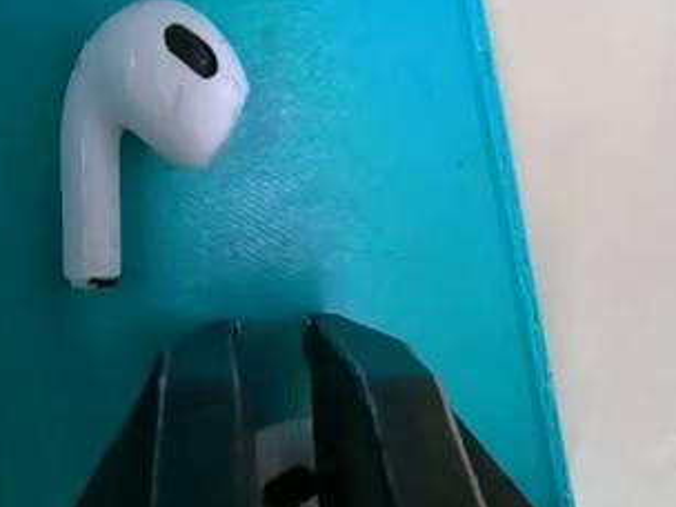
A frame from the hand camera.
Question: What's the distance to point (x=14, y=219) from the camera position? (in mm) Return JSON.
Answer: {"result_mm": 91}

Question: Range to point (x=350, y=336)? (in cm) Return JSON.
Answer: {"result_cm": 9.0}

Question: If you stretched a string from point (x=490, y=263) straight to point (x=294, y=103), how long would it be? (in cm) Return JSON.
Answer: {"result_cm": 3.2}

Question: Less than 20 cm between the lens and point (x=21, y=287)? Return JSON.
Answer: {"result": true}

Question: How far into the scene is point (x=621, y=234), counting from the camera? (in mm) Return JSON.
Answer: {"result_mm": 123}

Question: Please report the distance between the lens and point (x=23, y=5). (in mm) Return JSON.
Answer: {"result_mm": 89}

